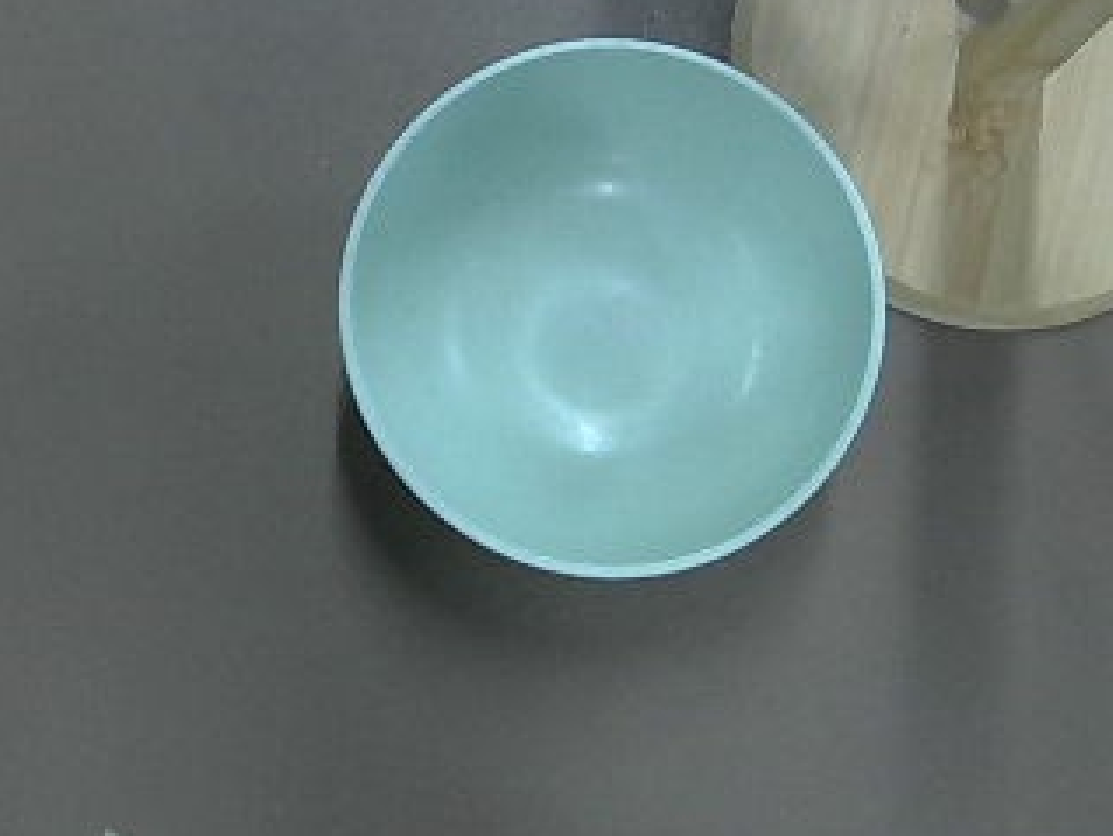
Am I right that the green bowl is wider than 30 cm?
Answer:
No
